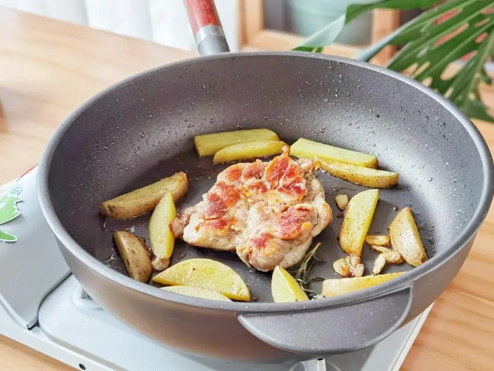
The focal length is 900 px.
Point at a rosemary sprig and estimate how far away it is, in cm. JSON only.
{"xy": [305, 271], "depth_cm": 63.3}
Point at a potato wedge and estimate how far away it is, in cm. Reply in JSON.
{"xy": [205, 277], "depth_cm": 61.1}
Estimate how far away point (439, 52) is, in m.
0.871
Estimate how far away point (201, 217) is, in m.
0.659
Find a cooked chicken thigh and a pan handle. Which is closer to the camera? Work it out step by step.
Cooked chicken thigh: pixel (259, 212), depth ≈ 66.3 cm
Pan handle: pixel (332, 325), depth ≈ 49.9 cm
Comparison: 49.9 < 66.3
Closer: pan handle
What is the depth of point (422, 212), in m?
0.686
